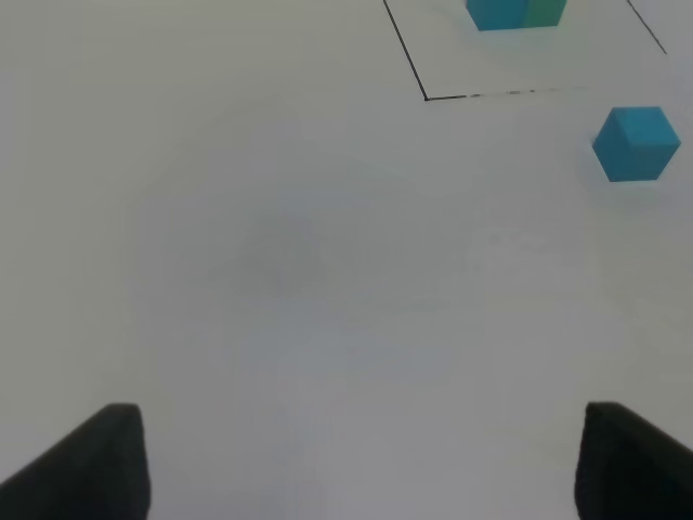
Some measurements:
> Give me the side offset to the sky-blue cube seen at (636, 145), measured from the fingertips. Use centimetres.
20.3 centimetres to the right
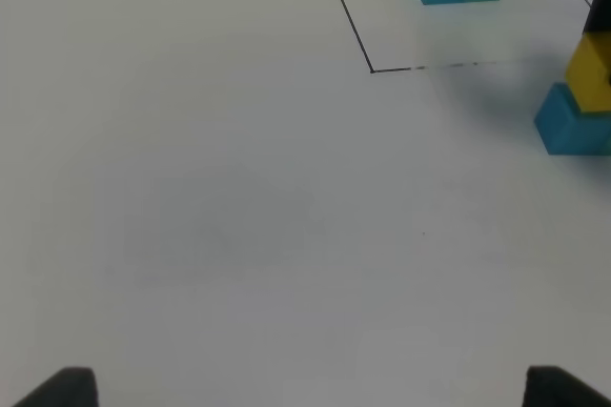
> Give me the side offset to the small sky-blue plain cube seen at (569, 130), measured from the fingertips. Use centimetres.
20.2 centimetres to the right
